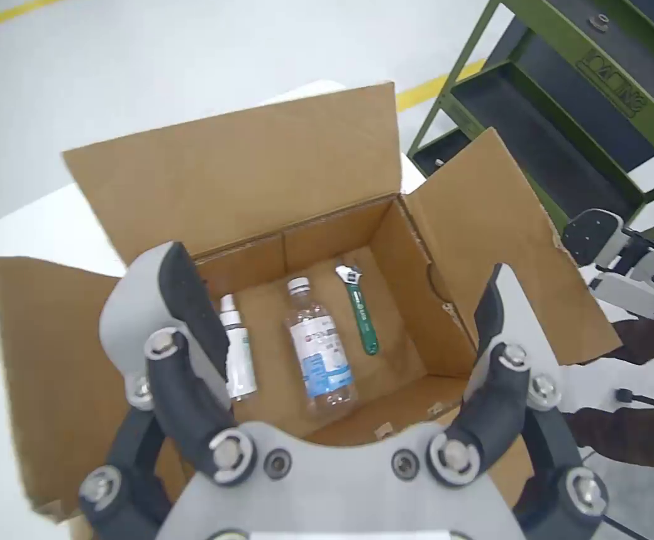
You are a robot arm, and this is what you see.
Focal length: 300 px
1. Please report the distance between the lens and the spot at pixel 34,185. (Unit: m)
Roughly 1.084 m
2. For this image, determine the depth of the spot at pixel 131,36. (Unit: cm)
Roughly 132.1 cm
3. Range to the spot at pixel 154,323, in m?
Roughly 0.087 m
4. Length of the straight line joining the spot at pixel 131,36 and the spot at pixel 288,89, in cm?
Roughly 78.9 cm
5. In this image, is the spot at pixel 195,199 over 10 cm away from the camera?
Yes
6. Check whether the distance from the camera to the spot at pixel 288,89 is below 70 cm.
No
